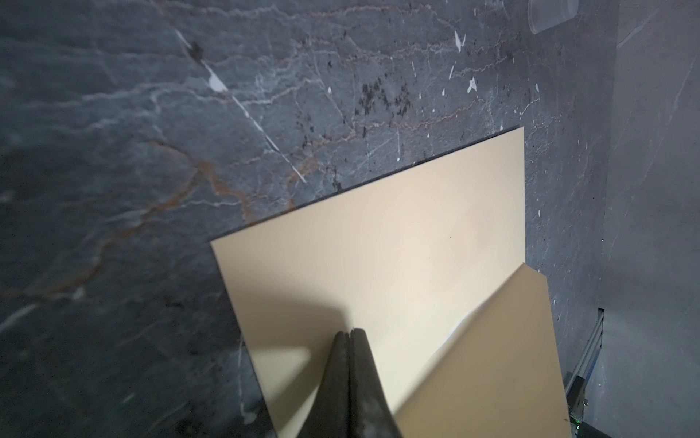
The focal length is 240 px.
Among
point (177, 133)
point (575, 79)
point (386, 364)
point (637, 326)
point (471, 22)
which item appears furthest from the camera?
point (637, 326)

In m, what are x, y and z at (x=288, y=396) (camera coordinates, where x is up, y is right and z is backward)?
(-0.061, -0.021, -0.084)

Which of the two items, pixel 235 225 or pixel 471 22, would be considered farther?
pixel 471 22

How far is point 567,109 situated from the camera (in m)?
0.27

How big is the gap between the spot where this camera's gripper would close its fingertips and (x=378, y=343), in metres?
0.02

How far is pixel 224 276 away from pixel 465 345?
5.67 inches

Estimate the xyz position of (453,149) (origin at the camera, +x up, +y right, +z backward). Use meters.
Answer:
(0.030, 0.058, -0.137)

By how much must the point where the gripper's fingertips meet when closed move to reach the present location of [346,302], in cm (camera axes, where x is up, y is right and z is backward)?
(1.6, -0.1, -0.3)

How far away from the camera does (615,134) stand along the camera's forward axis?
475mm

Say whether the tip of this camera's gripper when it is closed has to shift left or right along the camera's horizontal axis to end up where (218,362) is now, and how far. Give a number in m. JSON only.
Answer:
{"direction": "left", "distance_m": 0.037}

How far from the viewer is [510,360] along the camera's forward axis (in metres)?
0.14

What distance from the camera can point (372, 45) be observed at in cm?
9.7

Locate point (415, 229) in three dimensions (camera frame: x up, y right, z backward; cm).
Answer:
(-1.0, 3.2, -12.0)

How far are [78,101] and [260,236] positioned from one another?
0.157ft

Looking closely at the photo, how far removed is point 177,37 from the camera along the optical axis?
60 mm

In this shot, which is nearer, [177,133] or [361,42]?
[177,133]

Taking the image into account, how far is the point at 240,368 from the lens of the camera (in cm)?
7.5

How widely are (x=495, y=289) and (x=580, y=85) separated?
28.0 centimetres

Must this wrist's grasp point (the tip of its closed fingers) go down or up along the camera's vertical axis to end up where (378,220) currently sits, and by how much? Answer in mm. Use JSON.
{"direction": "up", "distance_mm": 46}

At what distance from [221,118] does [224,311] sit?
0.169ft

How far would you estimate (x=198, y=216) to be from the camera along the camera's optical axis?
66 millimetres

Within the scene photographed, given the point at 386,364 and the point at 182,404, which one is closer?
the point at 182,404

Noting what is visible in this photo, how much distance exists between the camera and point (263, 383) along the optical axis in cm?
7.9

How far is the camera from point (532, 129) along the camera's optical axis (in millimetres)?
207

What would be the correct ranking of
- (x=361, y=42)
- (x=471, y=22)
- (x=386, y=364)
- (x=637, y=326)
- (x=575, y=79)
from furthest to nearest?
(x=637, y=326) > (x=575, y=79) > (x=471, y=22) > (x=386, y=364) > (x=361, y=42)

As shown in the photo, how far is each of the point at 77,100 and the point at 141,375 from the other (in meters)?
0.06
